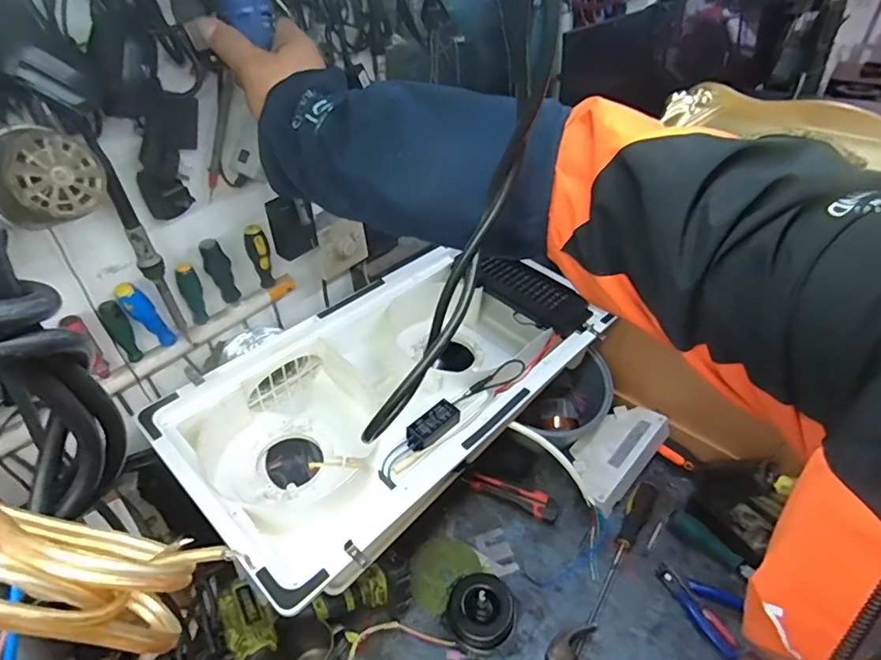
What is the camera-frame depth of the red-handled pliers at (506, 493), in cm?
81.3
